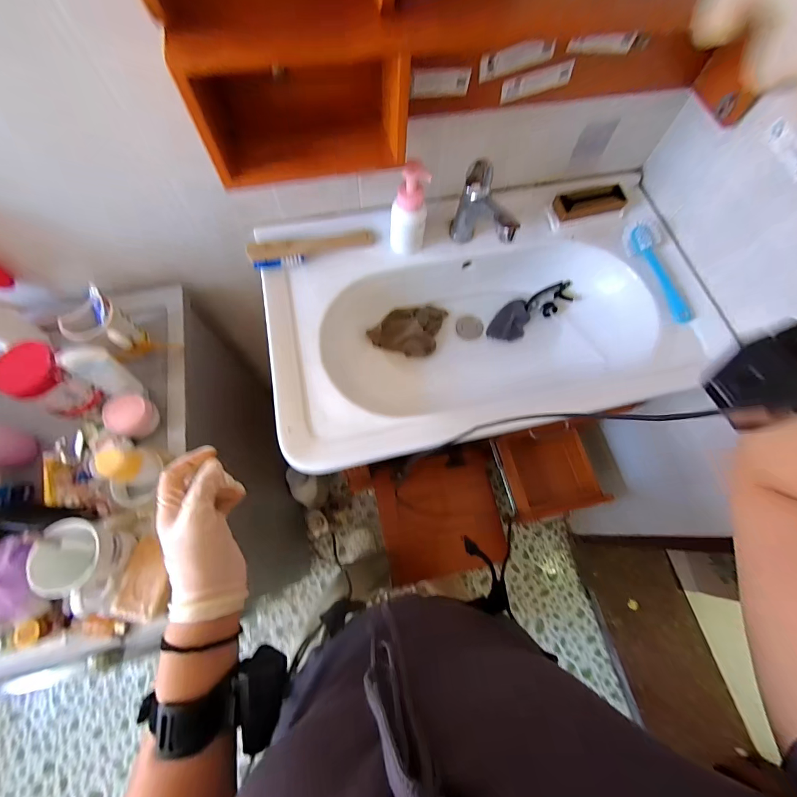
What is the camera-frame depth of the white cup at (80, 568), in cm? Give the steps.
Opposite edges: (114, 521), (76, 618)
Actual size across the view ≈ 14.1 cm
Apparent size = sqrt((114 - 76)^2 + (618 - 521)^2) = 104 px
Focal length ≈ 350 px
Distance = focal length * actual size / apparent size = 350 * 14.1 / 104 = 47.5 cm
